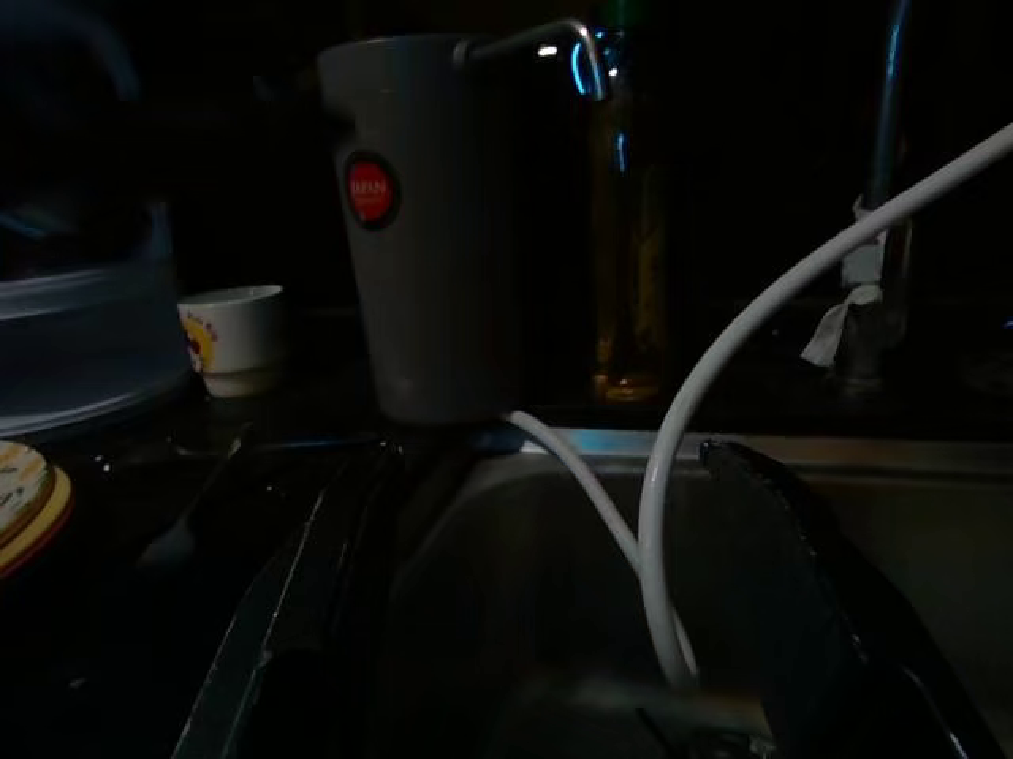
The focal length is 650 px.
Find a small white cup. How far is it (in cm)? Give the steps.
Location: (233, 324)
Opposite edges: (189, 349), (283, 335)
Span in pixels = sqrt((283 - 189)^2 + (349 - 335)^2) = 95 px
Actual span ≈ 7.3 cm
Distance from the camera = focal length * actual span / span in pixels = 650 * 7.3 / 95 = 49.9 cm
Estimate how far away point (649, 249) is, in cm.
42.3
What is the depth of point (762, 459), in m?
0.095
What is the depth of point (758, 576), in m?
0.088
